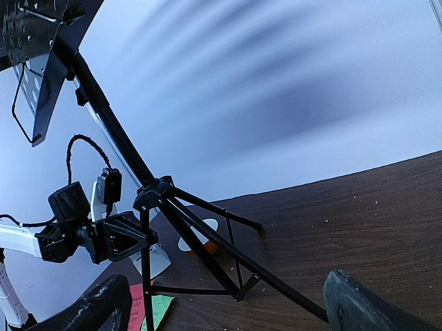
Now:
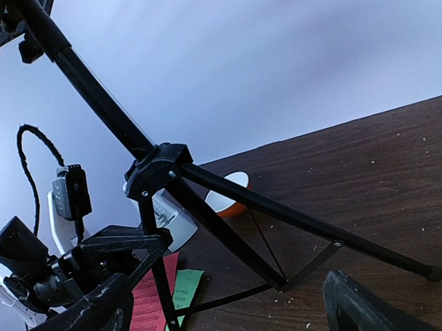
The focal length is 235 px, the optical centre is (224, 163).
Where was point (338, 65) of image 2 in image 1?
[308, 132]
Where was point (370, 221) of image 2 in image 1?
[313, 271]
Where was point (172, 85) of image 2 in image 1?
[164, 132]
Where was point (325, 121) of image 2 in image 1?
[294, 180]
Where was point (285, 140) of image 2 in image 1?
[258, 193]
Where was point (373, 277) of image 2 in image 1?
[306, 318]
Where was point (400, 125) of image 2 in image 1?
[359, 188]
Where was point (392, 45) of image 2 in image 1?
[358, 115]
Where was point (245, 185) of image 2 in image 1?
[215, 230]
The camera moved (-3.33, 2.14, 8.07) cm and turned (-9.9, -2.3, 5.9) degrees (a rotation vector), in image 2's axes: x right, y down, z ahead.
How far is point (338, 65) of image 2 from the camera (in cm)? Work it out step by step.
Match in image 1: (308, 132)
Lens distortion: too large to triangulate
Estimated depth: about 43.9 cm
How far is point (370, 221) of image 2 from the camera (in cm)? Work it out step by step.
Match in image 1: (313, 271)
Lens distortion: too large to triangulate
Estimated depth: about 29.4 cm
